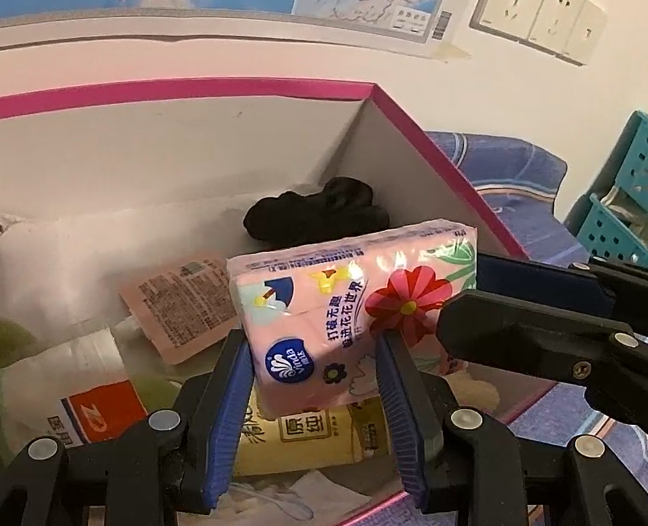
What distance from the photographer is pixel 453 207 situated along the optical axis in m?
0.252

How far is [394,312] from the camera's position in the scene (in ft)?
0.399

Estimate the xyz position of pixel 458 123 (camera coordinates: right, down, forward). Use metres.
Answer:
(0.145, -0.148, 0.415)

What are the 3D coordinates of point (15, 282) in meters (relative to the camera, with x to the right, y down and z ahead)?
(-0.194, 0.017, 0.212)

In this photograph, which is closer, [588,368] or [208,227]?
[588,368]

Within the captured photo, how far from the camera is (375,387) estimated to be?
12.9 centimetres

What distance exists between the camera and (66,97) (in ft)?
0.627

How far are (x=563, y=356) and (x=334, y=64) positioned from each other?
0.932ft

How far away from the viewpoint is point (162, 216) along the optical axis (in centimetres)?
28.6

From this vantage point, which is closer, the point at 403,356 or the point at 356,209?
the point at 403,356

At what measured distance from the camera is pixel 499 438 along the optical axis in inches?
2.74

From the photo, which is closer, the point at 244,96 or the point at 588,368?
the point at 588,368

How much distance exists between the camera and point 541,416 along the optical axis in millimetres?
272

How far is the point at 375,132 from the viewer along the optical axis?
299mm

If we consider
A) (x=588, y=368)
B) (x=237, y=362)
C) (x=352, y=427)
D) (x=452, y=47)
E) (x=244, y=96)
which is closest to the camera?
(x=588, y=368)

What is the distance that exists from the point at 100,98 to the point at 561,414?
0.389 meters

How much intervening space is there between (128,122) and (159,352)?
0.138m

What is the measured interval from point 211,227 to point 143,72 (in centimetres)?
12.0

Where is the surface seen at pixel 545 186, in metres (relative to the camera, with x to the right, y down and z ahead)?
(0.318, -0.104, 0.533)

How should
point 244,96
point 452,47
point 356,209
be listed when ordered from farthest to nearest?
1. point 452,47
2. point 356,209
3. point 244,96

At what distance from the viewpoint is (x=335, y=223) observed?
0.909ft

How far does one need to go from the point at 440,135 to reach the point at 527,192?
0.210 metres

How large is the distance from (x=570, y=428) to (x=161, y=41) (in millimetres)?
406
